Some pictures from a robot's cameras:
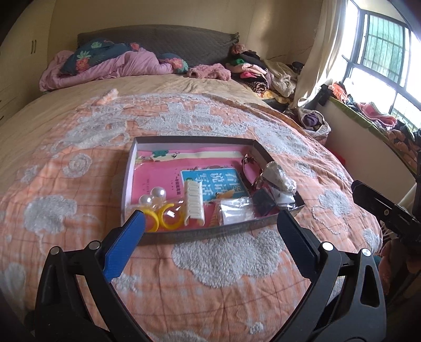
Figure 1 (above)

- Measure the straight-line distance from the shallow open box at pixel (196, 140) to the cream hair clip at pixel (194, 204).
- About 0.192 meters
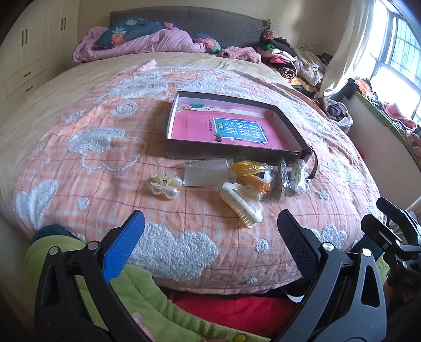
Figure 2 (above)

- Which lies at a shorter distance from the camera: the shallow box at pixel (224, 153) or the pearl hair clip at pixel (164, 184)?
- The pearl hair clip
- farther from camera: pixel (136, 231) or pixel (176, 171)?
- Pixel (176, 171)
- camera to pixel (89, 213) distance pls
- About 0.188 meters
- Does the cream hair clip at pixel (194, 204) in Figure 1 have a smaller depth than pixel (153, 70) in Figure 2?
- Yes
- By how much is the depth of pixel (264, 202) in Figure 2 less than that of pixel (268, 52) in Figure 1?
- 1.609 meters
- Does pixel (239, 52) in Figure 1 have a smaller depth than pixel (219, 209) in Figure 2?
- No
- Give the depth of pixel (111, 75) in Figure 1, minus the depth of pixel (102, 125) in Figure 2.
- 0.726 meters
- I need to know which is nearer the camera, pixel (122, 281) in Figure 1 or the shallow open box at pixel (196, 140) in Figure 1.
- Pixel (122, 281) in Figure 1
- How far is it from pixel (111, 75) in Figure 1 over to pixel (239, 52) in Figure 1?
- About 1.461 meters
